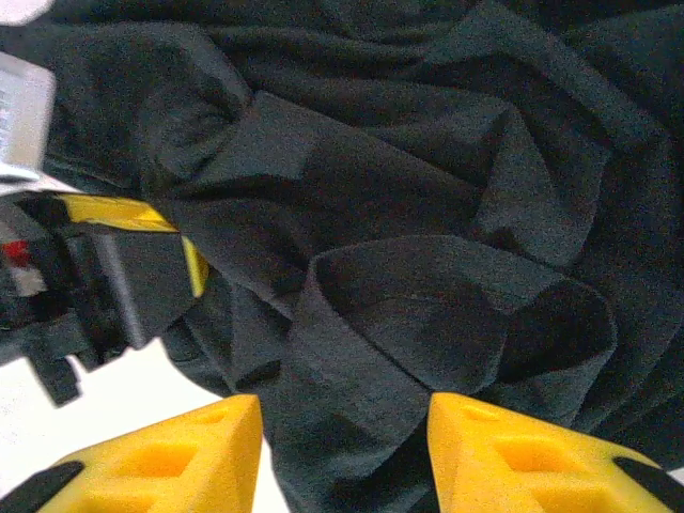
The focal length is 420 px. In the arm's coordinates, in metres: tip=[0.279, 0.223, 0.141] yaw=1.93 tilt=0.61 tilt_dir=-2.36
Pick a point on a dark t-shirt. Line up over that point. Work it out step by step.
Dark t-shirt: at (425, 191)
Going straight down, the gripper lands at: (379, 380)
Gap right in the image: about 0.012 m
Gap up in the image: about 0.070 m
Image right, in the arm's axes = (cos(yaw), sin(yaw)) = (cos(1.93), sin(1.93)) = (-0.352, 0.936)
Image up, in the arm's axes = (-sin(yaw), cos(yaw)) = (-0.936, -0.352)
Move = gap right * image right + gap up * image up = 0.012 * (-0.352, 0.936) + 0.070 * (-0.936, -0.352) = (-0.070, -0.013) m
New position = tip + move = (0.279, 0.223) + (-0.070, -0.013) = (0.209, 0.210) m
Length of the move = sqrt((-0.070)^2 + (-0.013)^2) = 0.071 m
Already lined up (within 0.02 m)? 0.071 >= 0.02, so no
